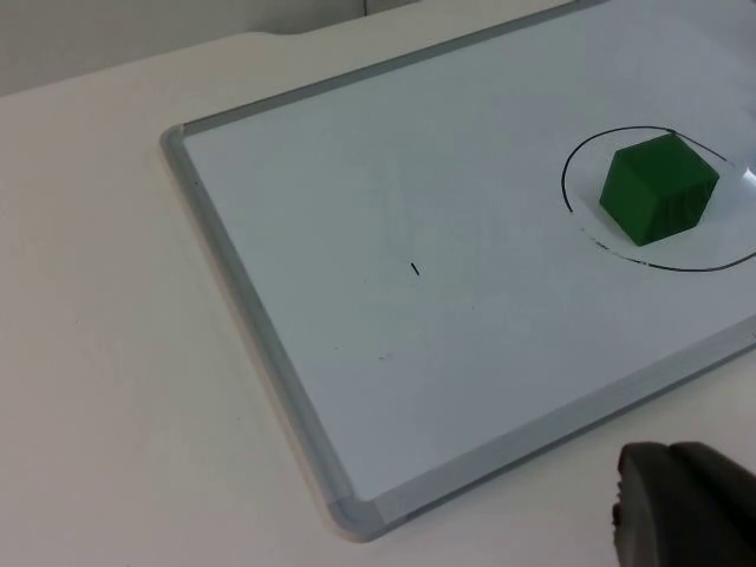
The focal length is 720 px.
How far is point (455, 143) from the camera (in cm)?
58.8
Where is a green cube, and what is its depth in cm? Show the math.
Pixel: (659, 186)
Endpoints: (619, 150), (694, 226)
Size in the image = sqrt((694 - 619)^2 + (226 - 150)^2) = 107 px
Real size ≈ 7.7 cm
Distance from the camera = focal length * real size / size in the image = 720 * 7.7 / 107 = 51.8 cm
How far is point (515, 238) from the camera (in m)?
0.518
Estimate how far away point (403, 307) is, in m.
0.482
